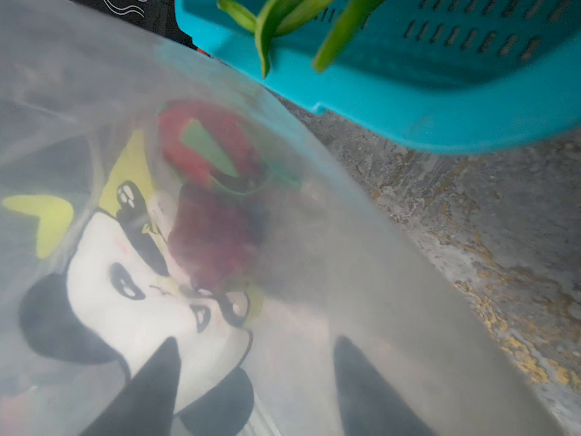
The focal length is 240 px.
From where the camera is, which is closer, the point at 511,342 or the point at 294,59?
the point at 294,59

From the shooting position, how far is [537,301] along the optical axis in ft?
0.438

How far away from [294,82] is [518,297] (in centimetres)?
14.7

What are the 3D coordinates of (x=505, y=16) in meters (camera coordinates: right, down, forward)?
(0.110, -0.097, 0.141)

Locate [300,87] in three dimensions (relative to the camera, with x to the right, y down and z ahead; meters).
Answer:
(0.003, -0.049, 0.098)

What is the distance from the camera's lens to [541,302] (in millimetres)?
133

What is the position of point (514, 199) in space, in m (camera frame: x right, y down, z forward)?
(0.114, -0.009, 0.141)

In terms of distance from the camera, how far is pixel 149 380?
6.8 centimetres

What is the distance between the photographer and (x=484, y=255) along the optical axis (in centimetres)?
14.7

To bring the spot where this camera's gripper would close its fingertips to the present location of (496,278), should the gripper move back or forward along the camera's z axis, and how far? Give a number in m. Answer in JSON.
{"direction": "forward", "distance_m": 0.049}

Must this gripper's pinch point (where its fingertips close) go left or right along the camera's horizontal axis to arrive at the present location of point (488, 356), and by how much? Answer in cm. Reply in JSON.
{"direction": "right", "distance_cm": 11.4}

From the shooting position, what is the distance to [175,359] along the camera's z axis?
95mm

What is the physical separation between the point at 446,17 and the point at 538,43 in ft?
0.160

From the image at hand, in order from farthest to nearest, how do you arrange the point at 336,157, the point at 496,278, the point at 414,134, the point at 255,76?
the point at 336,157, the point at 496,278, the point at 255,76, the point at 414,134

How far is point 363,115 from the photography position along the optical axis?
0.080 meters

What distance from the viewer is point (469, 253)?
0.497ft

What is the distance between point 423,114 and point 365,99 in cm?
1.8

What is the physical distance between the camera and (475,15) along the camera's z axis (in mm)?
149

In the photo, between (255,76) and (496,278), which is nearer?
(255,76)

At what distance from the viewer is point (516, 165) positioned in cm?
14.1

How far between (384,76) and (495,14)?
121 mm

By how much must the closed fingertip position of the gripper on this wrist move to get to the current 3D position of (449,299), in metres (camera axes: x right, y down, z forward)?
(0.103, -0.005, 0.061)

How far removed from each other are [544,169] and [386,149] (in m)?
0.077

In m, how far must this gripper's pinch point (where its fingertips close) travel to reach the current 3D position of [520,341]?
0.131

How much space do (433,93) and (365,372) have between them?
76 mm

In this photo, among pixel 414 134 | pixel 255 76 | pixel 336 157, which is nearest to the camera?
pixel 414 134

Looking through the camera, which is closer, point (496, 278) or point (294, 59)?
point (294, 59)
